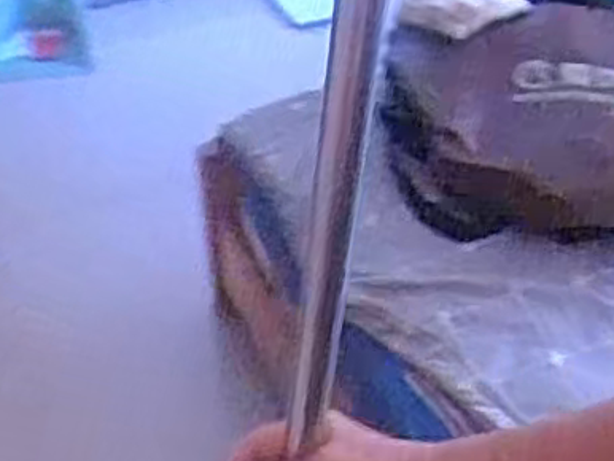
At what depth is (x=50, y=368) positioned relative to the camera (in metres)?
2.101

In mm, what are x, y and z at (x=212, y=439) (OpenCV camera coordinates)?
(-212, 470, 2242)

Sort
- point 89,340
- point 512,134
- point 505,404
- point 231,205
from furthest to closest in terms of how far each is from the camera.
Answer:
1. point 89,340
2. point 231,205
3. point 512,134
4. point 505,404

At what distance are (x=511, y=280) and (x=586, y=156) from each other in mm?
203

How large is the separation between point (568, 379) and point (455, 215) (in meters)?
0.275

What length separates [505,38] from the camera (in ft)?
4.482

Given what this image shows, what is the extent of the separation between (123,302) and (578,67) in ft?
3.748

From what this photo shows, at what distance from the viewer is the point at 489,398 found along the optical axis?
1.113 m

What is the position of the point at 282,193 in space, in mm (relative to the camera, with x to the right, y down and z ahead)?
(-35, -53, 1440)

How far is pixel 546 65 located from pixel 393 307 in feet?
1.343

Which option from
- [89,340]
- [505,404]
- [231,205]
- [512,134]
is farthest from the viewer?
[89,340]

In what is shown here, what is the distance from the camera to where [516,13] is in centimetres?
140.4

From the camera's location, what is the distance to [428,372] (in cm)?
113.2

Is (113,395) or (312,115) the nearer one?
(312,115)

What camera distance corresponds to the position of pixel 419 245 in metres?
1.271

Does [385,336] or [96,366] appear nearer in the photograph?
[385,336]

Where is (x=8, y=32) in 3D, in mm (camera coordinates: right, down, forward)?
(-751, -498, 2556)

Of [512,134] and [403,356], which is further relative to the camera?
[512,134]

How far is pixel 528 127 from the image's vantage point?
4.235ft

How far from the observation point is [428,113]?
130.1 cm

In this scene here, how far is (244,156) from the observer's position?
1.522 meters

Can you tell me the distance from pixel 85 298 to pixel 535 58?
112.6 cm

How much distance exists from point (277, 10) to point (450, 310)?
1.648 meters
